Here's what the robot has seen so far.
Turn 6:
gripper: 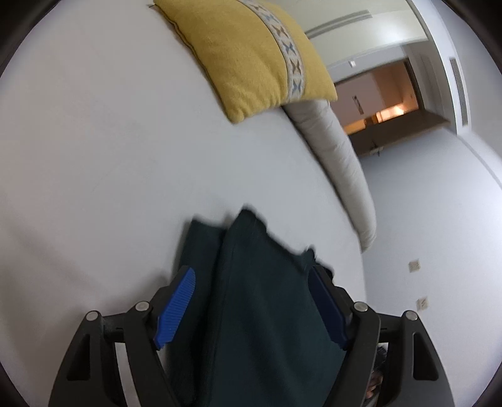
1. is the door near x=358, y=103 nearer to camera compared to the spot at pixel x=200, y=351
no
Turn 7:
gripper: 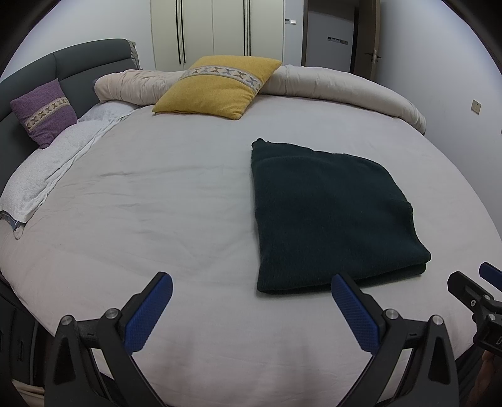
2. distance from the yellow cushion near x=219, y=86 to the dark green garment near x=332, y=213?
57.3 cm
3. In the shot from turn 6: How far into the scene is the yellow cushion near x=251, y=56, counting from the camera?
24.8 cm
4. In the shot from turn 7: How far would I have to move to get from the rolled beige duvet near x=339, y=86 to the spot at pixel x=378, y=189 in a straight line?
68.6 cm
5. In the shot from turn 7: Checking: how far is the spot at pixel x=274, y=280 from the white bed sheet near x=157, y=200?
22.5 cm
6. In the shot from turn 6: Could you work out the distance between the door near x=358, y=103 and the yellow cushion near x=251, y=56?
357.7 cm
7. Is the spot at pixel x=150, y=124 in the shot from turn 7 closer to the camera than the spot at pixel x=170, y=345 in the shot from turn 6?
no
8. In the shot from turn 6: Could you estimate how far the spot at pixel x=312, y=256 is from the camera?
31.5 cm
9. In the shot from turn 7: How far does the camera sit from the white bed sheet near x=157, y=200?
29.0 cm
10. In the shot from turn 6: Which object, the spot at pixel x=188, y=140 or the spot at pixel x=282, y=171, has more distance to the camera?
the spot at pixel x=282, y=171
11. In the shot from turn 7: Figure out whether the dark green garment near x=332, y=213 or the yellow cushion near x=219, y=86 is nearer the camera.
the dark green garment
